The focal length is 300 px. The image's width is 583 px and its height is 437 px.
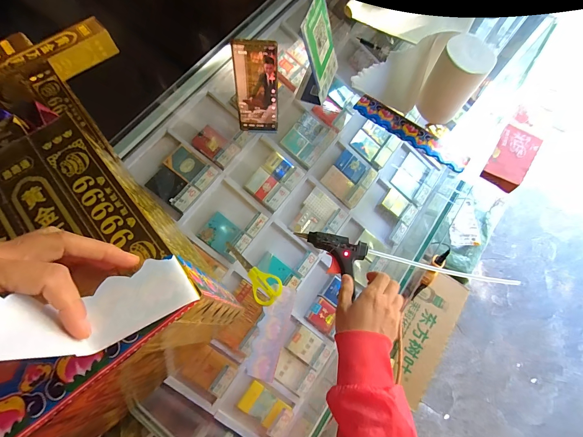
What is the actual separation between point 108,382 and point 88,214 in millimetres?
137

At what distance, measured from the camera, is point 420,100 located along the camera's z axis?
57.8 centimetres

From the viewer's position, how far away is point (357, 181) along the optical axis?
2.314 ft

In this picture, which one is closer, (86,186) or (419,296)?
(86,186)

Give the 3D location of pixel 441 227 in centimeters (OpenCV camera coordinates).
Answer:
(37.9, 2.2, 75.3)

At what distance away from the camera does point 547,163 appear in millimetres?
1456

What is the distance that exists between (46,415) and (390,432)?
0.301 meters

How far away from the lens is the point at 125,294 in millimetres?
221

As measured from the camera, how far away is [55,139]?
0.280 metres

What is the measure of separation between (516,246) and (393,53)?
46.00 inches

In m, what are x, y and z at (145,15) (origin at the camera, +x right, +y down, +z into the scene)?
(-0.632, -0.882, 1.295)

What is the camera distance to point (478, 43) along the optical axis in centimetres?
47.6

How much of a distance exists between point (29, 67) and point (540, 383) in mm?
1752

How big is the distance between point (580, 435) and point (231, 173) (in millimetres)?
1549

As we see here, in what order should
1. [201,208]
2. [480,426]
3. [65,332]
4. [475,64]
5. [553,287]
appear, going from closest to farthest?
[65,332]
[475,64]
[201,208]
[480,426]
[553,287]

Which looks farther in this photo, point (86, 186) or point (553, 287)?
point (553, 287)

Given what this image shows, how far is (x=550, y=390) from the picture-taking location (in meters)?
1.137

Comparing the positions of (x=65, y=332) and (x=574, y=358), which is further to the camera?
(x=574, y=358)

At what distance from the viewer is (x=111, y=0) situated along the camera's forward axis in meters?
1.258

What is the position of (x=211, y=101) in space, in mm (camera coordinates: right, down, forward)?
(-174, -253, 646)

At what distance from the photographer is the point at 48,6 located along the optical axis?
4.497ft

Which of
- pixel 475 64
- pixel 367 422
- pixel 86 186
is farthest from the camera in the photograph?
pixel 475 64

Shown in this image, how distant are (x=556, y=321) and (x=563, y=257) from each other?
0.925 feet
